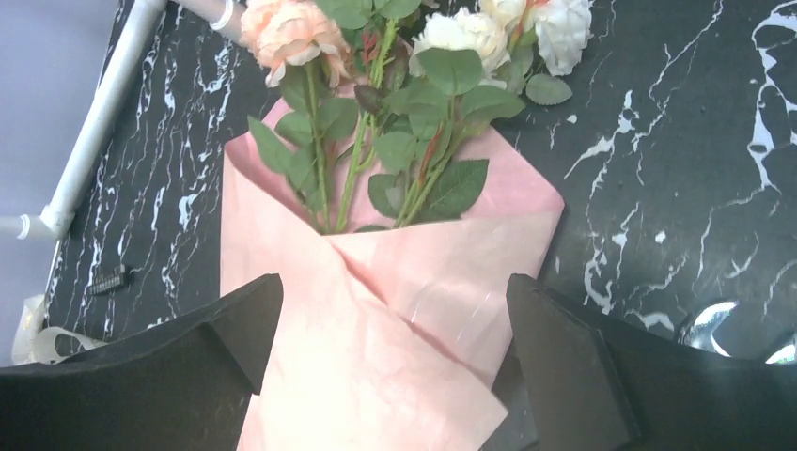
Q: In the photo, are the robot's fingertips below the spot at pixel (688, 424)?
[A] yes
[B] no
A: [B]
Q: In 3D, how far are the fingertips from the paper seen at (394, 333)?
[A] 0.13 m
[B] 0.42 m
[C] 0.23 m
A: [A]
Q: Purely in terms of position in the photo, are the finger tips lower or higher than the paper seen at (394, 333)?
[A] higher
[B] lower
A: [A]
